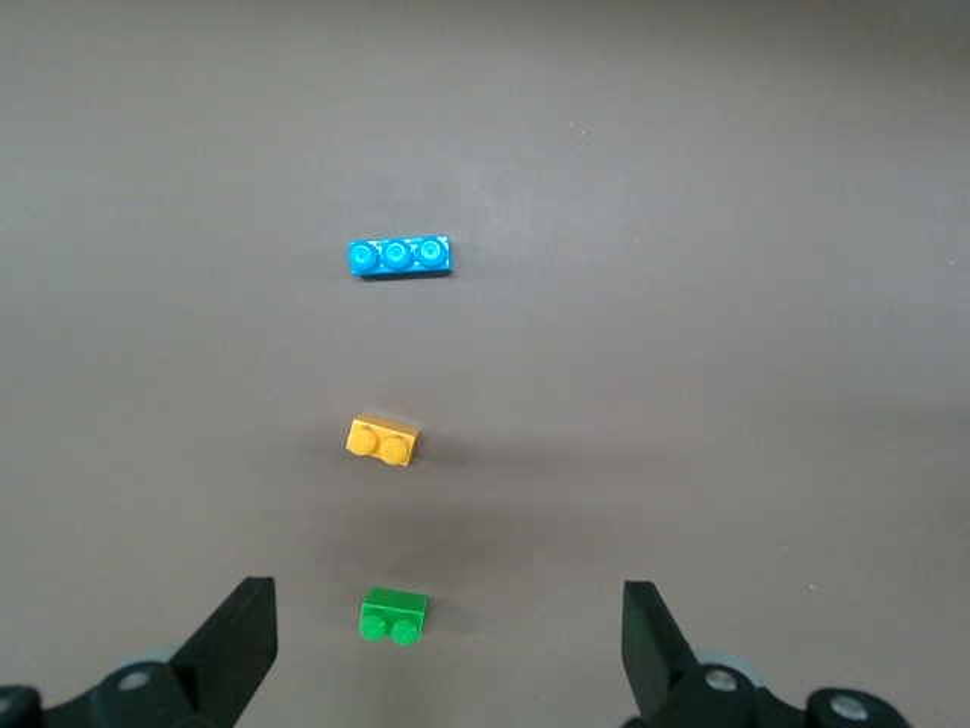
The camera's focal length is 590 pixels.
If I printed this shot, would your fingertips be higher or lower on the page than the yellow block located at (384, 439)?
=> The fingertips are lower in the shot.
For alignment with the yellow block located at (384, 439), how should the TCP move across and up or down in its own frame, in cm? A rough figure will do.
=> To center the yellow block located at (384, 439) on the tool axis, the gripper moves 9 centimetres to the left and 4 centimetres down.
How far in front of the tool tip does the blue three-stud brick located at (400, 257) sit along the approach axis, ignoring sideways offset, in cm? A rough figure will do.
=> Roughly 39 centimetres.
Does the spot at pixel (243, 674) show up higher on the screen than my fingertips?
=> No.
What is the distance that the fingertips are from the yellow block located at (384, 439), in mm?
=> roughly 411 millimetres
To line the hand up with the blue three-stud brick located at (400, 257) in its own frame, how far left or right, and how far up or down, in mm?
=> Move 72 millimetres to the left and 133 millimetres up.
